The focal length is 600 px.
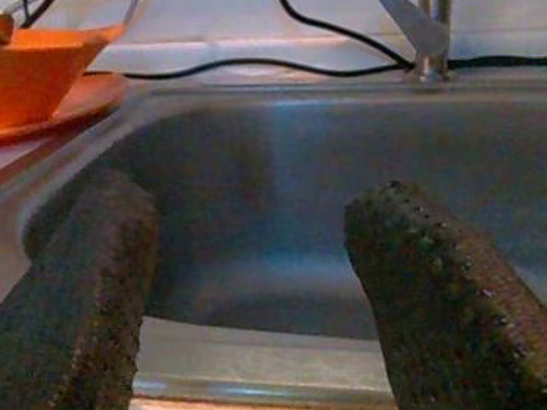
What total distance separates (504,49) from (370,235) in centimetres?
51.5

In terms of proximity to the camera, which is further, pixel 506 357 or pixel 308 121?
pixel 308 121

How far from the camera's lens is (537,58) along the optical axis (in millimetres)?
544

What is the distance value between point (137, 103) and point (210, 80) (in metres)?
0.104

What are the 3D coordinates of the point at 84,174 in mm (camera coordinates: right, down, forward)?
(-109, -17, 333)

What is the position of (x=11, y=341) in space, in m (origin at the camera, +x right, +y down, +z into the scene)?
(-0.029, 0.015, 0.063)

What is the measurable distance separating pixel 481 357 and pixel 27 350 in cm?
5.0

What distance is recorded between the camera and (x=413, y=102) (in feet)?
1.585

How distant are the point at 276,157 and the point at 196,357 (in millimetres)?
355

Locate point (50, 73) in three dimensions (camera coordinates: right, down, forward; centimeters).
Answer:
(-13.9, -8.2, 35.2)

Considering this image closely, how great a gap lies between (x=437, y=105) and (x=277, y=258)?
18.2cm

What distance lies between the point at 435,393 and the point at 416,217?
0.024 metres

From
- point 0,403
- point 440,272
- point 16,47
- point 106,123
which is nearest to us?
point 0,403

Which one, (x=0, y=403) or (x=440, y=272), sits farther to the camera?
(x=440, y=272)

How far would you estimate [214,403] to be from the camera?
0.441ft

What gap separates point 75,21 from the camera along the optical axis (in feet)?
1.827

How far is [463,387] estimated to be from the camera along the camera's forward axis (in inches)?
2.92

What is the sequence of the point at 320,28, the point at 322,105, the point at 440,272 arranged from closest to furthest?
the point at 440,272, the point at 322,105, the point at 320,28

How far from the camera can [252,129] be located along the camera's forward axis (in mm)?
486

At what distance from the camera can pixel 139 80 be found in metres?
0.558

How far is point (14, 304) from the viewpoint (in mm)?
68

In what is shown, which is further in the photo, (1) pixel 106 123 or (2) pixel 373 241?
(1) pixel 106 123

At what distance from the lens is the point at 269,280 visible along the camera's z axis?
51.2cm
